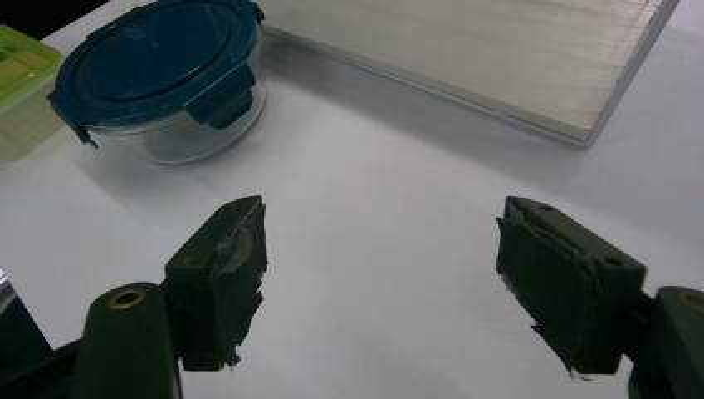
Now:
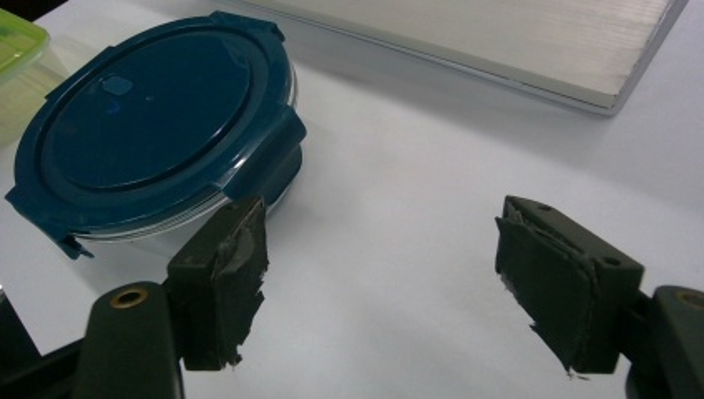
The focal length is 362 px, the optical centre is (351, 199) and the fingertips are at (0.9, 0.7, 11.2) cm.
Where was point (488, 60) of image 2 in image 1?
[477, 93]
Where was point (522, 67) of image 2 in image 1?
[508, 101]
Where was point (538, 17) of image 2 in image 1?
[522, 56]
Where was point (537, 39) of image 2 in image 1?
[521, 75]
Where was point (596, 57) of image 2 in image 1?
[573, 95]
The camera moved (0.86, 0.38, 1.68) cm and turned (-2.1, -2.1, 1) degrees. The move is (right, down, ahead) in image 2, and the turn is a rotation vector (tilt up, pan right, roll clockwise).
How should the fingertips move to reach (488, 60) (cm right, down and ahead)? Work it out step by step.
Same point in image 1: (477, 93)
Lens distortion: small
With the camera's turn undone = (477, 93) rotated by (2.1, 2.1, -1) degrees = (492, 75)
Shift in y = 75 - 60 = 15 px
Pixels from centre = 75 - 199 = -124 px
Depth = (focal length × move down - pixels from centre × move ahead) / shift = (362 × 0.38 - (-124) × 1.68) / 15 = (137.56 - (-208.32)) / 15 = 345.88 / 15 = 23.1 cm
Right of the camera = (x - centre x) × depth / focal length = (488 - 351) × 23.1 / 362 = 8.7 cm
Down from the camera = (y - centre y) × depth / focal length = (60 - 199) × 23.1 / 362 = -8.9 cm
Offset = (right, down, depth) - fingertips = (8.7, -8.9, 23.1) - (0.9, 0.7, 11.2) = (7.8, -9.6, 11.9) cm
Is that point where the fingertips would close? no
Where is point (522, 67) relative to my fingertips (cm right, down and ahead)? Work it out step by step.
Same point in image 1: (508, 101)
Lens distortion: small
With the camera's turn undone = (508, 101) rotated by (2.1, 2.1, -1) degrees = (524, 82)
Shift in y = 82 - 67 = 15 px
Pixels from centre = 82 - 199 = -117 px
Depth = (focal length × move down - pixels from centre × move ahead) / shift = (362 × 0.38 - (-117) × 1.68) / 15 = (137.56 - (-196.56)) / 15 = 334.12 / 15 = 22.3 cm
Right of the camera = (x - centre x) × depth / focal length = (522 - 351) × 22.3 / 362 = 10.5 cm
Down from the camera = (y - centre y) × depth / focal length = (67 - 199) × 22.3 / 362 = -8.1 cm
Offset = (right, down, depth) - fingertips = (10.5, -8.1, 22.3) - (0.9, 0.7, 11.2) = (9.6, -8.8, 11.1) cm
Is that point where the fingertips would close? no
